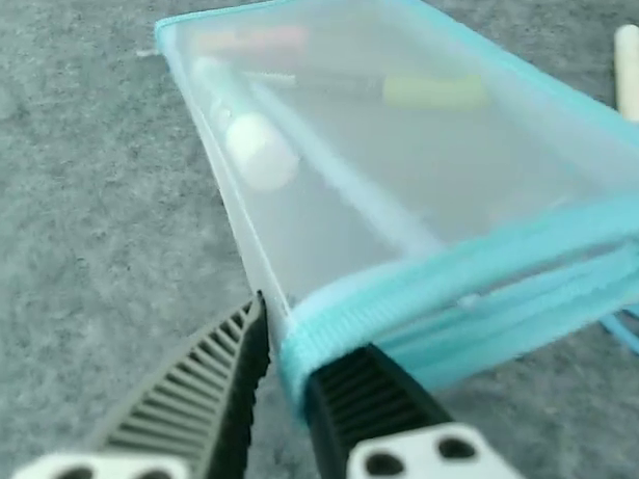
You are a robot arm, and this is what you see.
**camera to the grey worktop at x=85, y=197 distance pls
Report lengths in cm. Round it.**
Roughly 20 centimetres

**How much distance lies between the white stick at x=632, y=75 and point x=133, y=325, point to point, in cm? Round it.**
Roughly 24 centimetres

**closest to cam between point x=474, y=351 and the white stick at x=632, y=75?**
Point x=474, y=351

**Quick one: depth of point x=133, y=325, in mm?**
Roughly 178 millimetres

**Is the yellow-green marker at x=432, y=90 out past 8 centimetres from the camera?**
Yes

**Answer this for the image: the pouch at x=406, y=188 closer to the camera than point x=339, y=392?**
No

